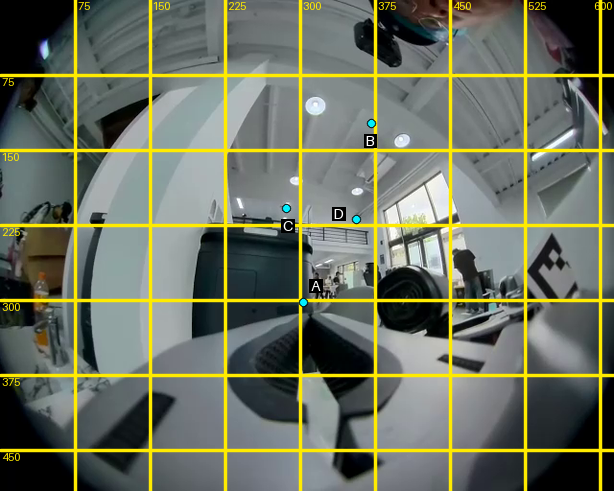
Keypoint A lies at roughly 1.9 feet from the camera.
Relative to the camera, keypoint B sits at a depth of 11.4 feet.
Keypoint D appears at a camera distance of 22.1 feet.
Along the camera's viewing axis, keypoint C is 19.8 feet out.
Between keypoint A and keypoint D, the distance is 22.2 feet.
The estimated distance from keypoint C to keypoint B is 14.6 feet.
